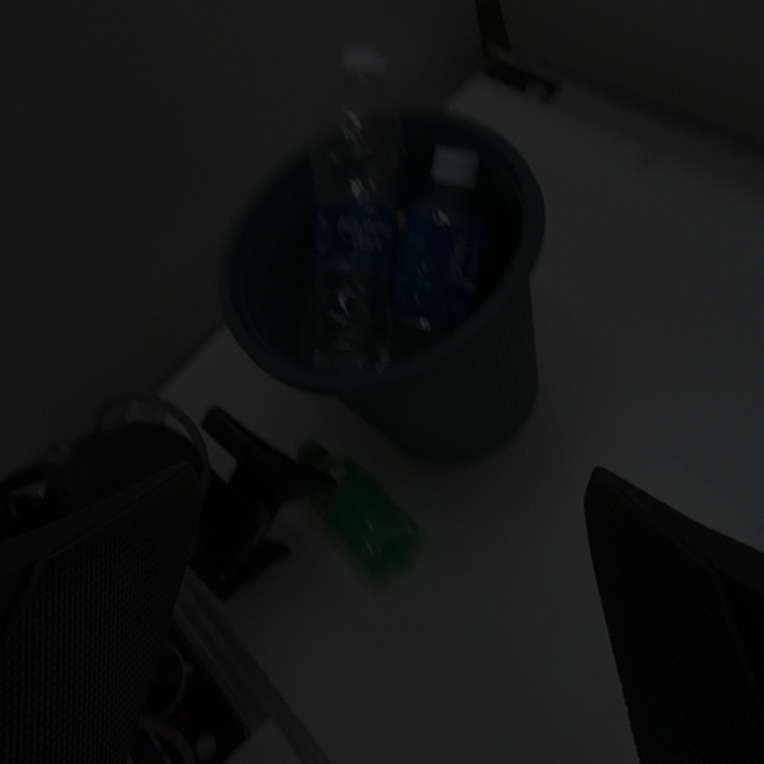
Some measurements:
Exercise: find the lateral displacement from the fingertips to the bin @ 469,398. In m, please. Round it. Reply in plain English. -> Lining my fingers up with the bin @ 469,398 takes a sideways move of 0.04 metres to the right.
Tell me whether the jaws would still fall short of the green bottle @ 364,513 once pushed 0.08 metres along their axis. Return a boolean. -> true
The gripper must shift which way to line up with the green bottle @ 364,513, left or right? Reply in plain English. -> To line up with the green bottle @ 364,513, the gripper must shift left.
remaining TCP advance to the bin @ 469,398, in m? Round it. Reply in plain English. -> The forward distance from the fingertips along the gripper's pointing direction to the bin @ 469,398 is 0.22 metres.
